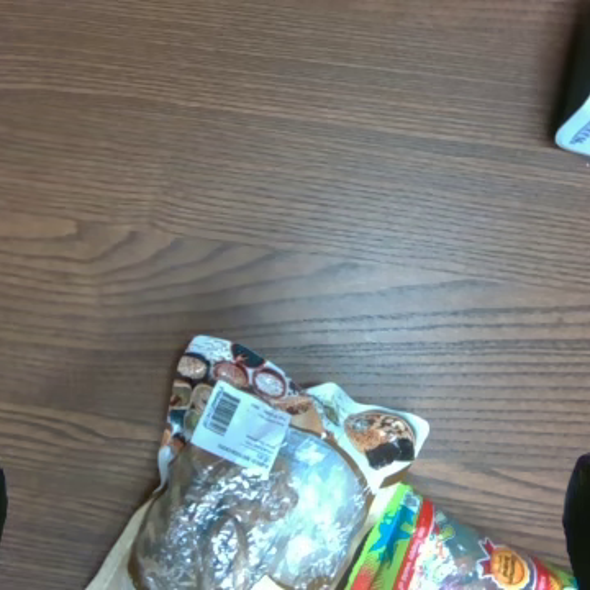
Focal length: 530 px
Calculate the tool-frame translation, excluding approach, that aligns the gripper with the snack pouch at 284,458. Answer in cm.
right by 0.3, down by 14.4
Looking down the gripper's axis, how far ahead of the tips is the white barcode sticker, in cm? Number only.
16.9
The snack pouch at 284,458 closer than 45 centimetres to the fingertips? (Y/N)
Y.
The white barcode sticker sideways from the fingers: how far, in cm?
left by 2.2
